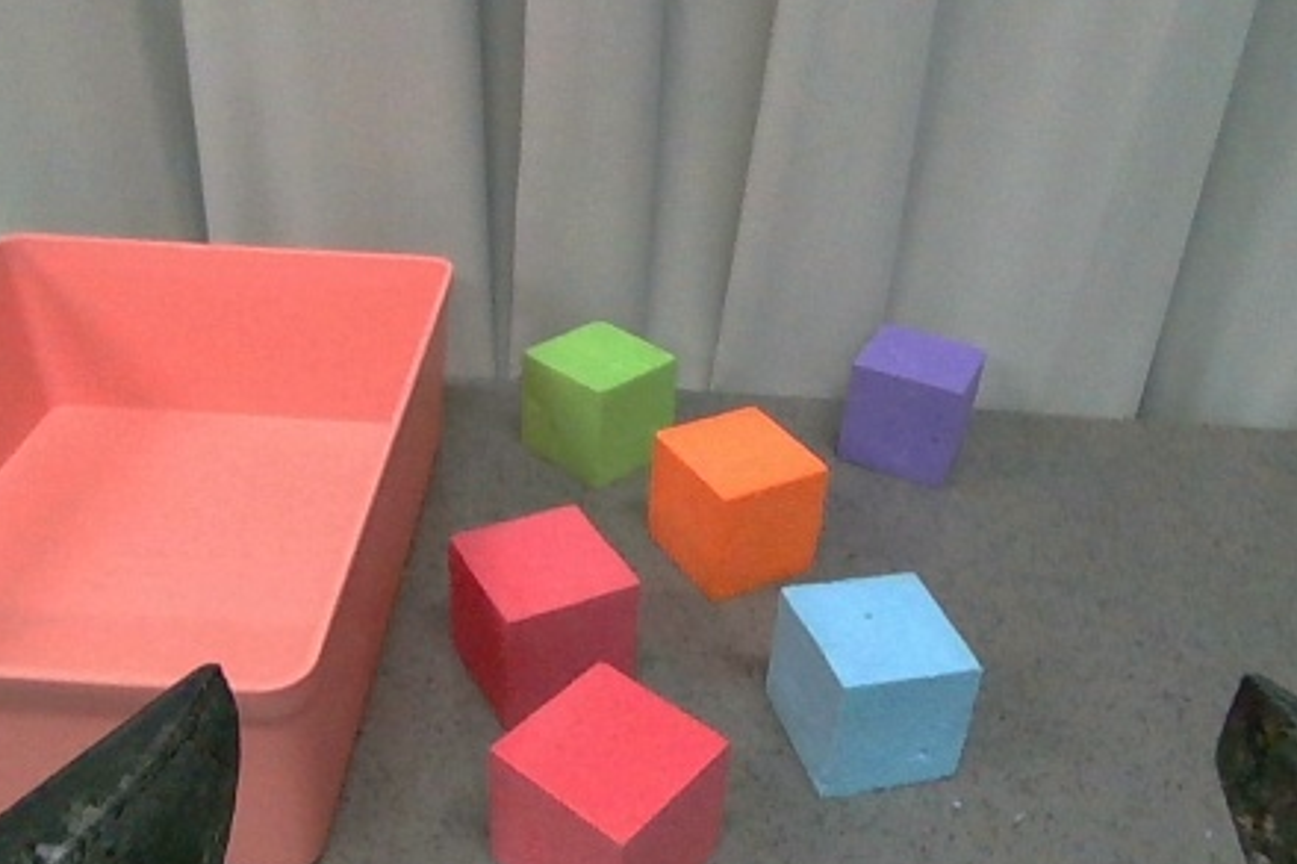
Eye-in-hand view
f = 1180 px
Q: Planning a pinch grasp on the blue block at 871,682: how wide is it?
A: 8.7 centimeters
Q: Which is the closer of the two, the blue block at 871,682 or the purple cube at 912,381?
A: the blue block
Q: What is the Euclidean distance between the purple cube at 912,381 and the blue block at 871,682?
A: 24.5 centimeters
